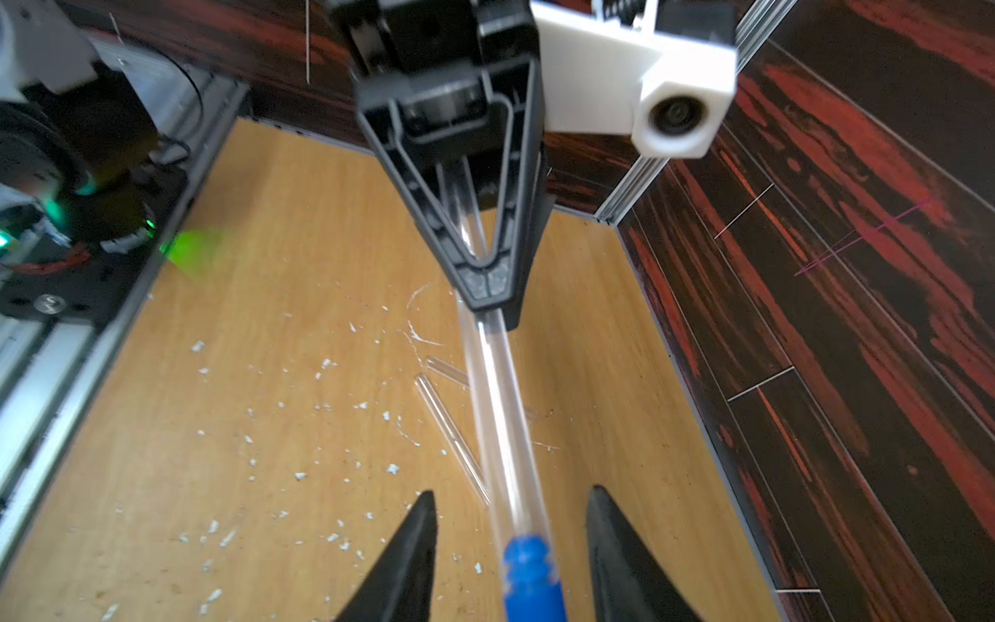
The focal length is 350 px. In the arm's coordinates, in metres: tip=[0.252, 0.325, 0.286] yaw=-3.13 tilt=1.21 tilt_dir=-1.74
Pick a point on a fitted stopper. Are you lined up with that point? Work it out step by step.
Fitted stopper: pixel (530, 570)
Where the gripper would land if lowered straight down: (506, 507)
Error right in the image ~ 0.007 m
Error up in the image ~ -0.013 m
Image right, in the arm's axes = (cos(yaw), sin(yaw)) = (cos(-3.13), sin(-3.13)) = (-1.000, -0.012)
Image up, in the arm's axes = (-sin(yaw), cos(yaw)) = (0.012, -1.000)
Move = error right * image right + error up * image up = 0.007 * (-1.000, -0.012) + (-0.013) * (0.012, -1.000) = (-0.007, 0.013) m
New position = tip + move = (0.252, 0.325) + (-0.007, 0.013) = (0.245, 0.338) m
Distance to move = sqrt((-0.007)**2 + 0.013**2) = 0.015 m
Lined up (within 0.02 m)? 0.015 < 0.02, so yes
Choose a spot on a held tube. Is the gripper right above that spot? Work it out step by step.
Held tube: pixel (497, 409)
Where the gripper would land if lowered straight down: (506, 507)
Error right in the image ~ -0.006 m
Error up in the image ~ 0.024 m
Image right, in the arm's axes = (cos(yaw), sin(yaw)) = (cos(-3.13), sin(-3.13)) = (-1.000, -0.012)
Image up, in the arm's axes = (-sin(yaw), cos(yaw)) = (0.012, -1.000)
Move = error right * image right + error up * image up = -0.006 * (-1.000, -0.012) + 0.024 * (0.012, -1.000) = (0.006, -0.024) m
New position = tip + move = (0.252, 0.325) + (0.006, -0.024) = (0.258, 0.301) m
Distance to move = sqrt(0.006**2 + (-0.024)**2) = 0.025 m
Lined up (within 0.02 m)? 0.025 >= 0.02, so no
